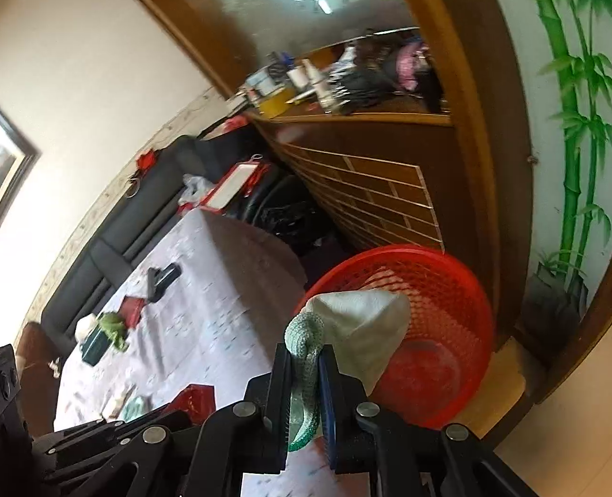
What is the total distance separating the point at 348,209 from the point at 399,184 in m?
0.335

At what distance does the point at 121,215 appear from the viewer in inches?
57.06

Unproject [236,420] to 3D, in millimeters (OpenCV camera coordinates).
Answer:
(-19, 46, 67)

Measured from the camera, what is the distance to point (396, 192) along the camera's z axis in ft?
1.906

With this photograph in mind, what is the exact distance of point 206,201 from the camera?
1.303 meters

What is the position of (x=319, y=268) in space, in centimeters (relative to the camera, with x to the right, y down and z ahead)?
(5.5, 8.0, 116.6)

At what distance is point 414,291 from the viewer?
0.326 metres

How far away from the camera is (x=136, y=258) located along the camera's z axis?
4.928 ft

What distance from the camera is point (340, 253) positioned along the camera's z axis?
3.784 ft

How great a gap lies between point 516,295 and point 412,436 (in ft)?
2.413

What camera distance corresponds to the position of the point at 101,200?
4.988 feet

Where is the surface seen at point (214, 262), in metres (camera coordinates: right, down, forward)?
(-0.183, 0.026, 0.559)

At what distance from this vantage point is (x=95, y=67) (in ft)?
3.823

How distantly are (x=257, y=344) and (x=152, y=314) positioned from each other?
1.143 feet

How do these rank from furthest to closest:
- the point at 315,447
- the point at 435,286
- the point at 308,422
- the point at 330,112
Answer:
1. the point at 330,112
2. the point at 435,286
3. the point at 315,447
4. the point at 308,422

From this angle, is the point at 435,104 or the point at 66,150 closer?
the point at 435,104

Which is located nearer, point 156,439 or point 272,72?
point 156,439

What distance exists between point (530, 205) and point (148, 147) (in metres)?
1.861

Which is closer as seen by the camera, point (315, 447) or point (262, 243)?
point (315, 447)

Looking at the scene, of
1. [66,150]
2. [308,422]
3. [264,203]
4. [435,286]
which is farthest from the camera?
[66,150]

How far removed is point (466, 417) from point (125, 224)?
1.758 metres

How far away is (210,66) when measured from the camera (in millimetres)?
1089

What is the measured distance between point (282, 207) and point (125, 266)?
105.5 centimetres
